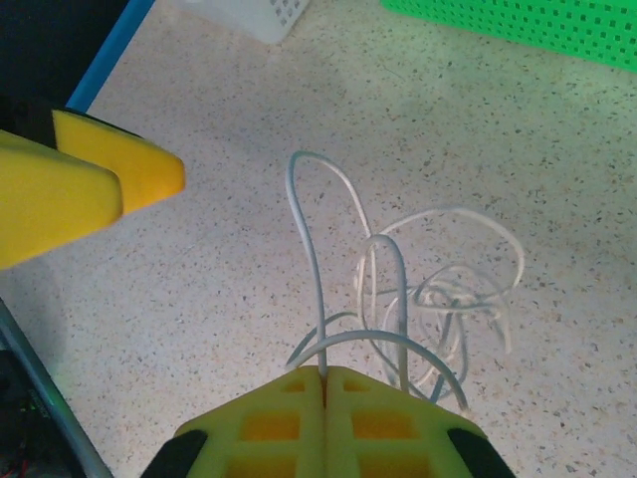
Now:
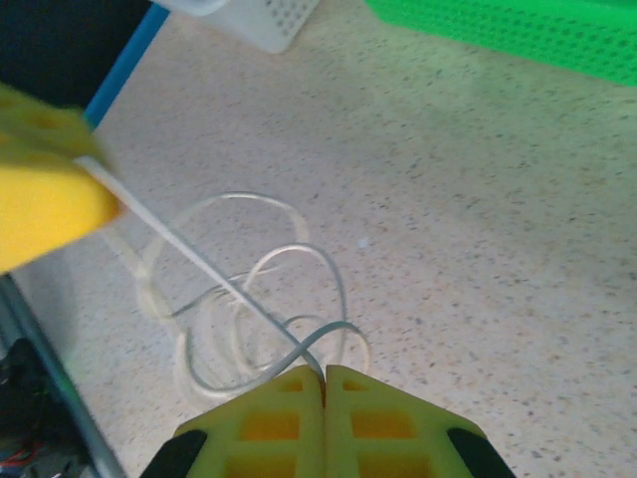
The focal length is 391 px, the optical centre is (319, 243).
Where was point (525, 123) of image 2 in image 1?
[544, 118]
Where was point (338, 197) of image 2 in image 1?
[346, 197]
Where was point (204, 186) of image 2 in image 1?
[199, 186]
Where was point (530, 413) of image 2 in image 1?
[562, 425]
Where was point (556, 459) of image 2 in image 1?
[592, 473]
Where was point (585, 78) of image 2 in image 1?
[608, 69]
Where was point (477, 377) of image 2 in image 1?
[503, 387]
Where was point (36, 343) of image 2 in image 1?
[20, 355]
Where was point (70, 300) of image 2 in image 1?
[56, 308]
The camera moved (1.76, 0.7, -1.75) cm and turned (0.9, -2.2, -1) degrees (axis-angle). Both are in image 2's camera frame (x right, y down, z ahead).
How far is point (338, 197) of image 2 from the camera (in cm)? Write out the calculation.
Match in image 1: (346, 197)
Lens distortion: small
Corrected for the turn = (346, 197) rotated by (-0.9, 2.2, 1) degrees = (362, 204)
Shift in x = 362 - 338 = 24 px
Pixels from centre = 362 - 319 = 43 px
Depth = (focal length * move right - pixels from centre * move ahead) / shift = (391 * 1.76 - 43 * (-1.75)) / 24 = (688.16 - (-75.25)) / 24 = 763.41 / 24 = 31.8 cm
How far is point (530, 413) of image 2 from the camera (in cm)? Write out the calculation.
Match in image 1: (562, 425)
Lens distortion: small
Corrected for the turn = (562, 425) rotated by (-0.9, 2.2, 1) degrees = (582, 442)
Shift in x = 582 - 530 = 52 px
Pixels from centre = 582 - 319 = 263 px
Depth = (focal length * move right - pixels from centre * move ahead) / shift = (391 * 1.76 - 263 * (-1.75)) / 52 = (688.16 - (-460.25)) / 52 = 1148.41 / 52 = 22.1 cm
